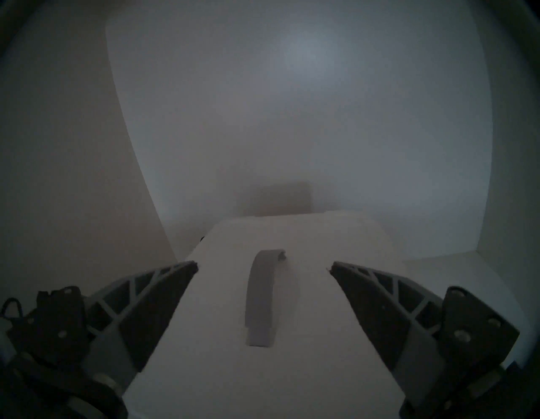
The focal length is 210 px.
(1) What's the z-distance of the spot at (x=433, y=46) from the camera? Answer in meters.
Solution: It's about 0.338 meters away.
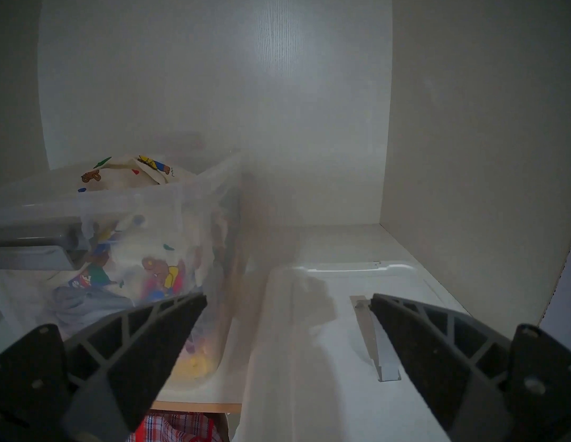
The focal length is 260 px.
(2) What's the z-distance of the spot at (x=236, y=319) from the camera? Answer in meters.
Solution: It's about 0.369 meters away.
